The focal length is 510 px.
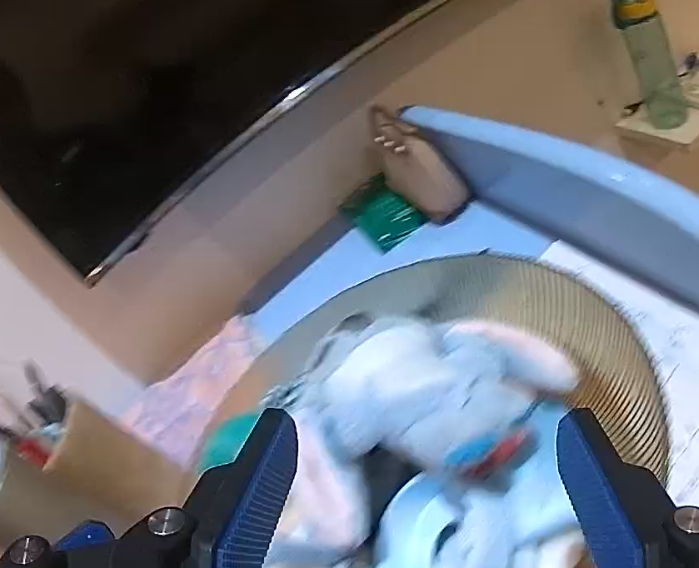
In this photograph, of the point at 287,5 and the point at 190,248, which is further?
the point at 190,248

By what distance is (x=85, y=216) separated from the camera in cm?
39.7

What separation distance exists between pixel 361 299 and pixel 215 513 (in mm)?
272

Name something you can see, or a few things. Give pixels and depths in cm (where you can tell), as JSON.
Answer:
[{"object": "bottle", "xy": [646, 63], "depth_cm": 58.2}, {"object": "blurred plush bunny", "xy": [417, 388], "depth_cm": 21.1}, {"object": "teal pouch", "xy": [225, 438]}]

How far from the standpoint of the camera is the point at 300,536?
22.0 cm

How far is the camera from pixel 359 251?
20.29 inches

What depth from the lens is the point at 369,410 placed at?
0.710 ft

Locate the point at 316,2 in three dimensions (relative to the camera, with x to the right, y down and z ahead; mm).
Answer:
(-35, -237, 391)

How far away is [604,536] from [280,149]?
1.697 ft

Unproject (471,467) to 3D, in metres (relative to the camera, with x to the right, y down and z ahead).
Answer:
(0.049, 0.077, 0.202)

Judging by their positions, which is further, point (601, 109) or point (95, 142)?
point (601, 109)

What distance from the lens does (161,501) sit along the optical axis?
38.2cm

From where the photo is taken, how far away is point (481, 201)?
0.455 m

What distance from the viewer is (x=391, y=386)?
216 millimetres

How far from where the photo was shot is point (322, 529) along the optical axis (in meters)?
0.219

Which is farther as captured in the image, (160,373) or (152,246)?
(160,373)

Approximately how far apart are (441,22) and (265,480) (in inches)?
22.46

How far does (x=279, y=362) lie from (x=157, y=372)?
31.9 centimetres
